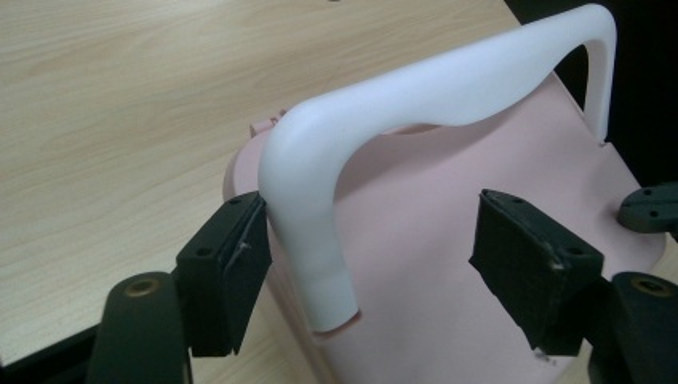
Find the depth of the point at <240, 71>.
approximately 0.314 m
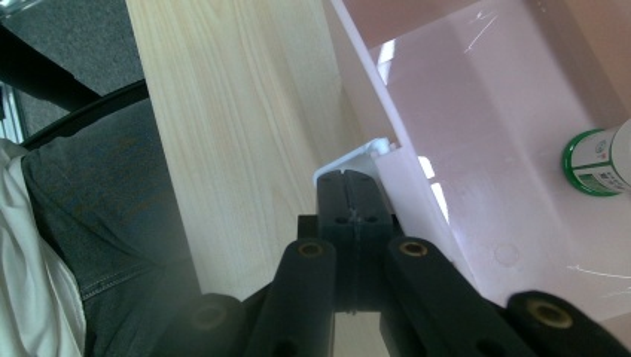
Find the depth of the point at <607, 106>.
approximately 0.188 m
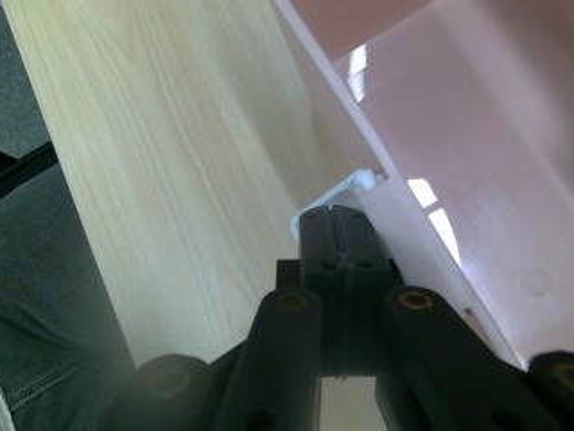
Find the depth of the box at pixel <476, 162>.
approximately 0.197 m
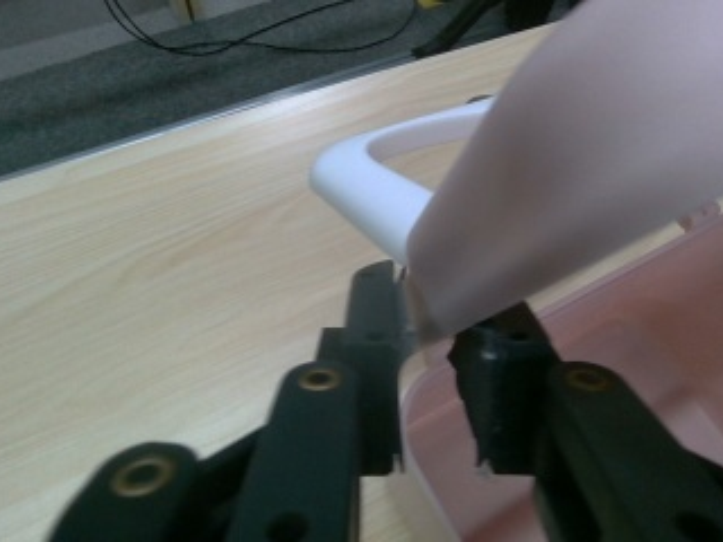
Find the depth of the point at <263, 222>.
approximately 0.359 m
